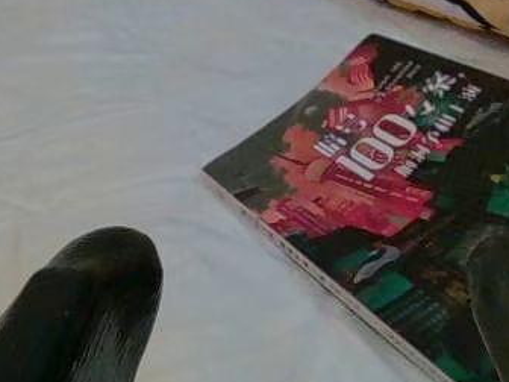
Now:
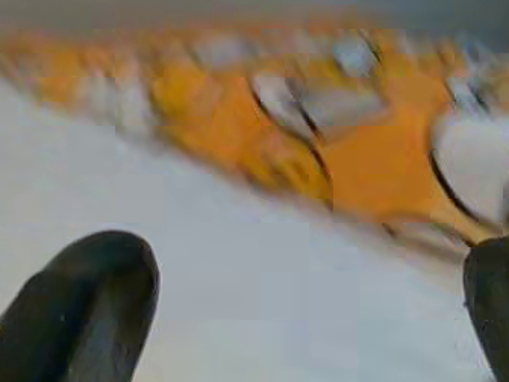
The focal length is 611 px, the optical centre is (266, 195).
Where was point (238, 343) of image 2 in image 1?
[229, 102]
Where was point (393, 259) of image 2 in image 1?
[388, 28]
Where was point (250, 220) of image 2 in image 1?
out of view
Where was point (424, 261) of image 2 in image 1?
[420, 30]
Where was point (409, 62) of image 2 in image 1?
out of view
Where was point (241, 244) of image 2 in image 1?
[232, 11]
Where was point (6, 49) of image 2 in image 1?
out of view
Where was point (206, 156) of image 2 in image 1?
out of view
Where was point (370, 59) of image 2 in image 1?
out of view
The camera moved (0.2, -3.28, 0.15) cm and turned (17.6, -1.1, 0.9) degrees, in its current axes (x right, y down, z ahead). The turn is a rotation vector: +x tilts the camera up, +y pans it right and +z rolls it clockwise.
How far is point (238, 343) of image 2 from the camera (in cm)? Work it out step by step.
In image 1: (229, 102)
Lens distortion: small
Without the rotation = (229, 102) rotated by (-17.6, 1.1, -0.9) degrees = (241, 292)
Shift in y = 292 - 343 = -51 px
Pixels from centre = 292 - 195 = 97 px
Depth = (focal length * move down - pixels from centre * move ahead) / shift = (611 * (-3.28) - 97 * 0.15) / (-51) = (-2004.08 - 14.55) / (-51) = -2018.63 / (-51) = 39.6 cm
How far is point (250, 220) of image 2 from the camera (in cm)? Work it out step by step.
In image 1: out of view, so can't triangulate
Estimated depth ≈ 53.4 cm
